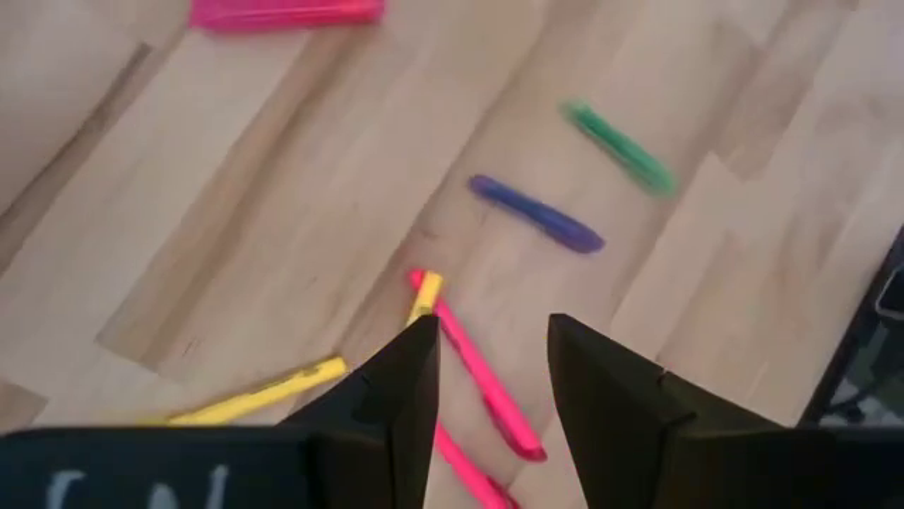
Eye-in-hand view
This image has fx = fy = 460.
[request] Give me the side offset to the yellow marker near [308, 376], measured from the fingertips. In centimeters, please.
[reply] Should be 8.4 centimetres to the left.
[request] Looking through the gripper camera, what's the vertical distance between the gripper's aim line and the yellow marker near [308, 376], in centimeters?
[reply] A correction of 7.8 centimetres down.
